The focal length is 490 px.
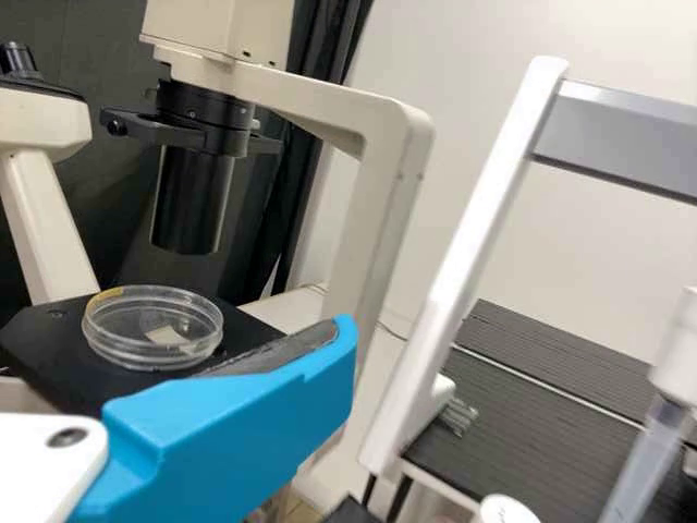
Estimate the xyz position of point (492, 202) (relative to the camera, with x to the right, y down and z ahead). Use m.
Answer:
(0.093, -0.038, 0.317)

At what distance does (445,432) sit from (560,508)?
93 millimetres

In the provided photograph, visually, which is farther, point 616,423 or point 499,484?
point 616,423

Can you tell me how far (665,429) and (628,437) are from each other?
0.788 feet

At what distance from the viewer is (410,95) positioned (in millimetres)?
1113

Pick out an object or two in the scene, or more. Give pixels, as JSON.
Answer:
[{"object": "petri dish", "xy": [154, 332]}]

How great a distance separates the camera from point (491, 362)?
0.572 metres

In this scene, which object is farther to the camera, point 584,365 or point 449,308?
point 584,365

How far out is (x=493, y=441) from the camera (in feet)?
1.327

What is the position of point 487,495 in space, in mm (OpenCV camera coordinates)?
(95, 160, 336)

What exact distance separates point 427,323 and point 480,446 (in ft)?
0.466

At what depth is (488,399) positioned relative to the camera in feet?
1.565

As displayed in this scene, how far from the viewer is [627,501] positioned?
279mm

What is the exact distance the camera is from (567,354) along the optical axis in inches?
26.07

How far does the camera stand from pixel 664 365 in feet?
0.873

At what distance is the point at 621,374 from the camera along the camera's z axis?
0.638 metres

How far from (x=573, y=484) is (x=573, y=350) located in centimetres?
34.3

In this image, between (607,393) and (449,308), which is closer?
(449,308)
